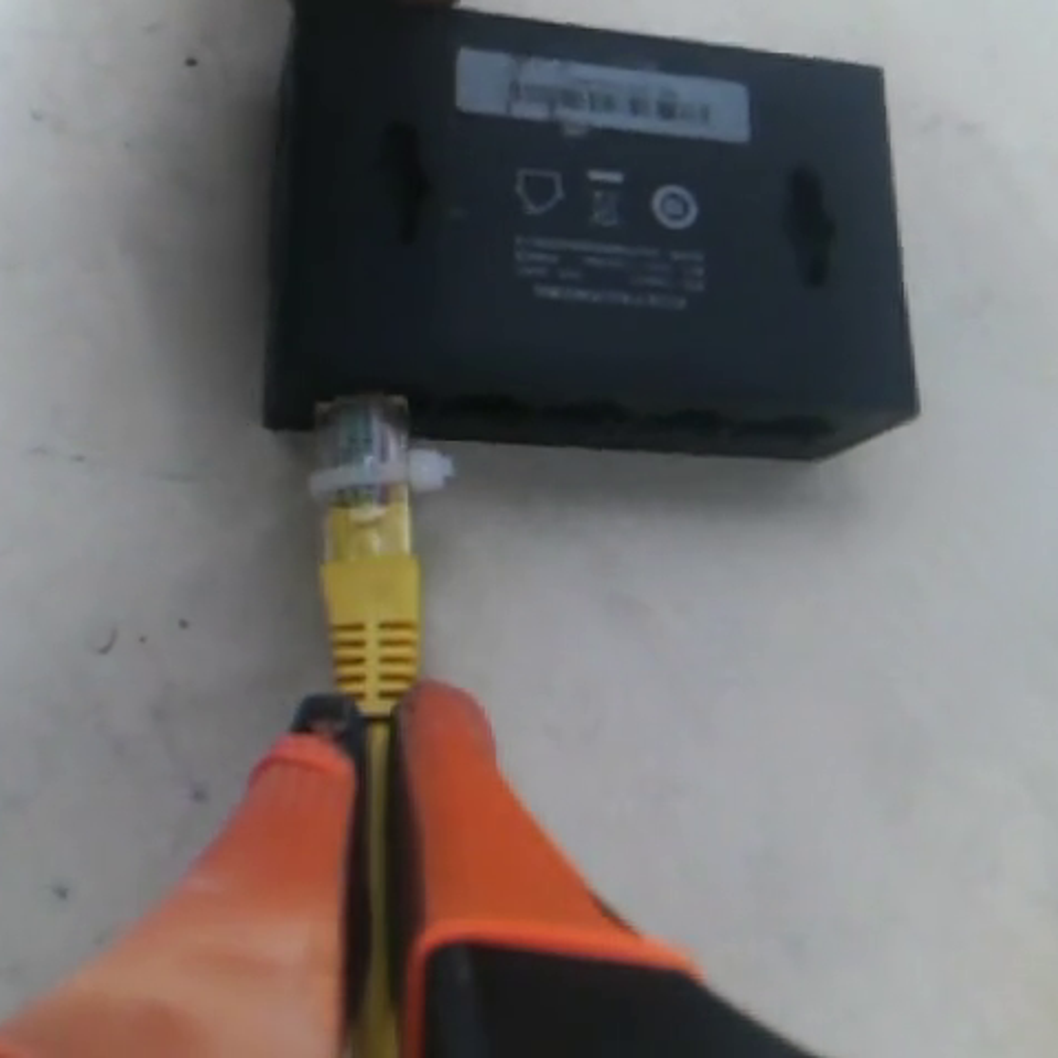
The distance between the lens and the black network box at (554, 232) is 134 millimeters.
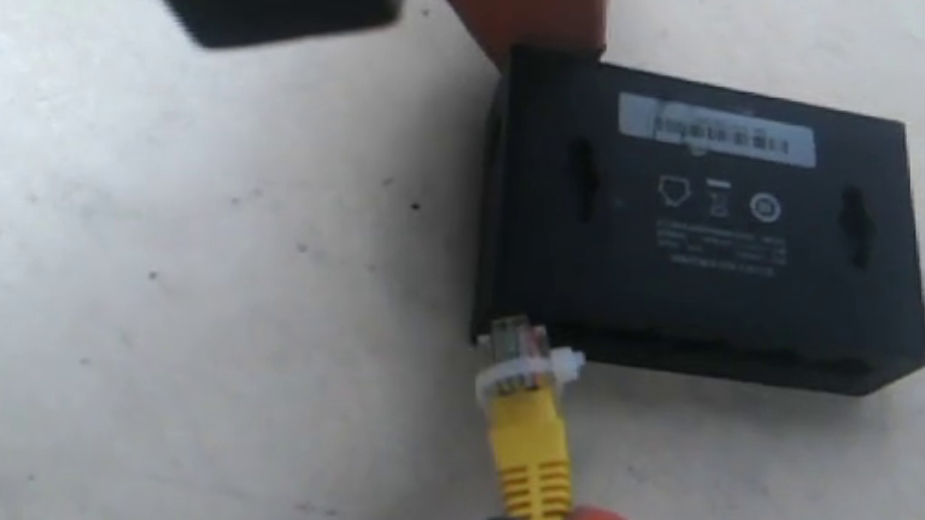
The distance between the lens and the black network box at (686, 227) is 162 millimeters.
